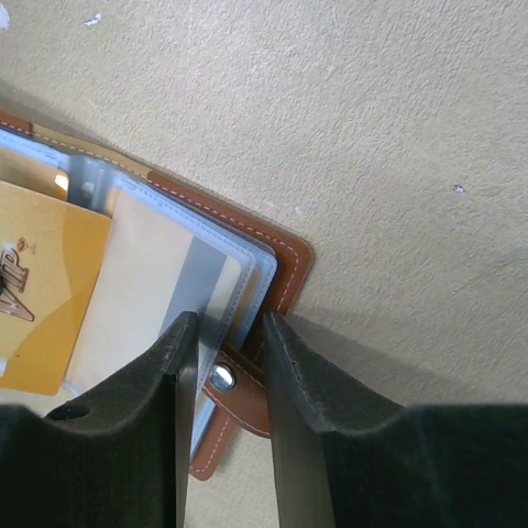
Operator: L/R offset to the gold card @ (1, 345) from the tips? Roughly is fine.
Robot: Centering the tool tip on the gold card @ (1, 345) calls for a sideways translation of 8 cm to the left.
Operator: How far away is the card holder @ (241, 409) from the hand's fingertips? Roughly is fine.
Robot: The gap between the jaw tips and the card holder @ (241, 409) is about 3 cm.
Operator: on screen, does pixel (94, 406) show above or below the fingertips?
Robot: In the camera image, pixel (94, 406) is below the fingertips.
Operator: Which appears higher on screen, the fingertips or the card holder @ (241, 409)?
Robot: The fingertips are higher in the camera image.
